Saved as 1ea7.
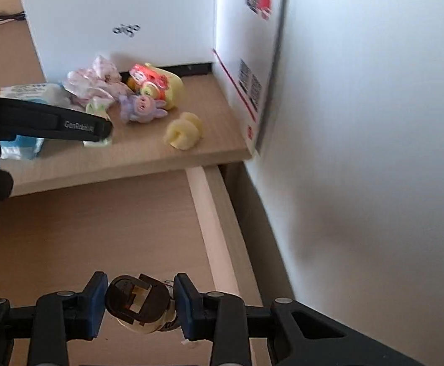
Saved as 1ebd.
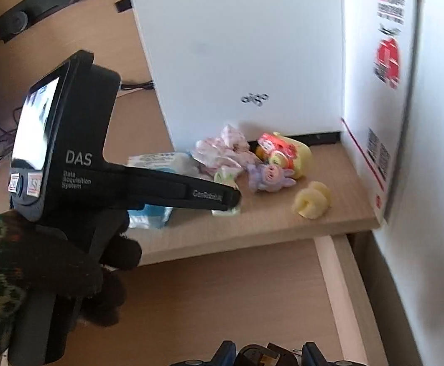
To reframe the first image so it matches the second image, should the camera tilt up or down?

up

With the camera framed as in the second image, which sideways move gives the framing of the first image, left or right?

right

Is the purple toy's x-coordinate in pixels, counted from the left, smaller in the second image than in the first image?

no

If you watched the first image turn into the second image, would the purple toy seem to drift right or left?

right

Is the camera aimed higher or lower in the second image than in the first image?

higher

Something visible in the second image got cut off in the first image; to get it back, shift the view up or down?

up

